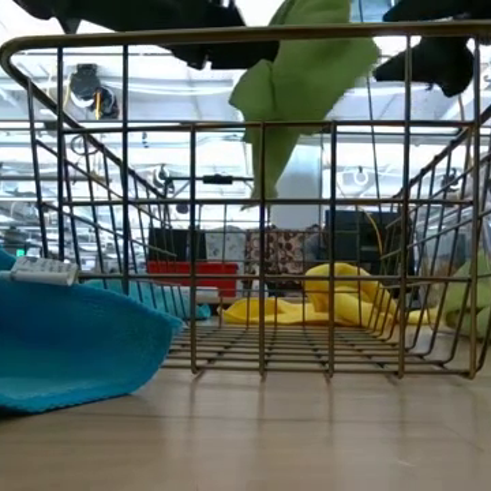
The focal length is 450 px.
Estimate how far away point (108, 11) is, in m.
0.392
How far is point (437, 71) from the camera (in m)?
0.409
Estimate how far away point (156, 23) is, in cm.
39.1
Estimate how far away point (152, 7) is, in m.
0.385
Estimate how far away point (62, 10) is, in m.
0.385
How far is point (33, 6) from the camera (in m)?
0.416
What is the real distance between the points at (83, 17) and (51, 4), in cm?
2.8
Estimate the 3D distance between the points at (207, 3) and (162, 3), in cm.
8.2
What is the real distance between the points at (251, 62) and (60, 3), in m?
0.172
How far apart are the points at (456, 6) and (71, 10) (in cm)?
31.9
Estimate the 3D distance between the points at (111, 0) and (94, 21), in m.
0.031
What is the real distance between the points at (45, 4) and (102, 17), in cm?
6.5
